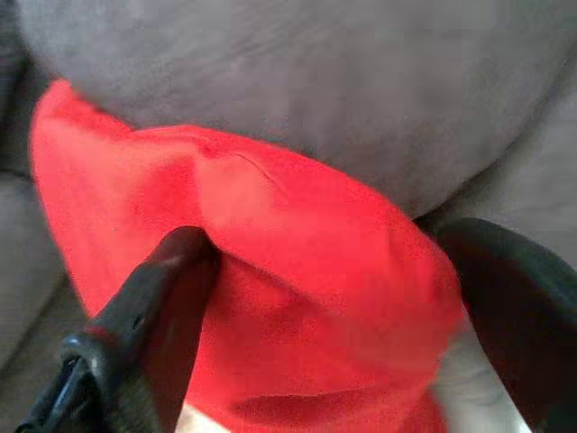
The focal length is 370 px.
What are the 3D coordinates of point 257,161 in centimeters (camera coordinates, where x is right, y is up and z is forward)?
(-0.7, 1.3, 9.0)

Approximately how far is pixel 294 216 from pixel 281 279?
0.58 inches

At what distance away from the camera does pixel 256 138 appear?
0.108 m

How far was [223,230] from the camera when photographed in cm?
8.6

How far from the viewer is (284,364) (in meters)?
0.103

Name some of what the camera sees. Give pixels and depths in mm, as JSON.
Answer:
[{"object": "pillow", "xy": [297, 271], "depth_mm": 78}]

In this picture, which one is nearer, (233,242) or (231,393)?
(233,242)

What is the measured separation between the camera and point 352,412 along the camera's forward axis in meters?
0.116

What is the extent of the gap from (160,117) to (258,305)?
0.069 meters

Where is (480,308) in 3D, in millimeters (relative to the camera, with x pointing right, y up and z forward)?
(45, -22, 83)

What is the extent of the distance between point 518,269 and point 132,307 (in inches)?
2.95

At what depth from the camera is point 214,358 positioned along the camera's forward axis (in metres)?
0.109

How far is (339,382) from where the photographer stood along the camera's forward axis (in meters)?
0.102

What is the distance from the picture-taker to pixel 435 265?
82 mm

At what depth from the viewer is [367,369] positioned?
0.096 metres

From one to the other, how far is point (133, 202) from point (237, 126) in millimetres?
41

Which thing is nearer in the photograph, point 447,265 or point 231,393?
point 447,265

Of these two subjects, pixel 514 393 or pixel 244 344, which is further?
pixel 244 344
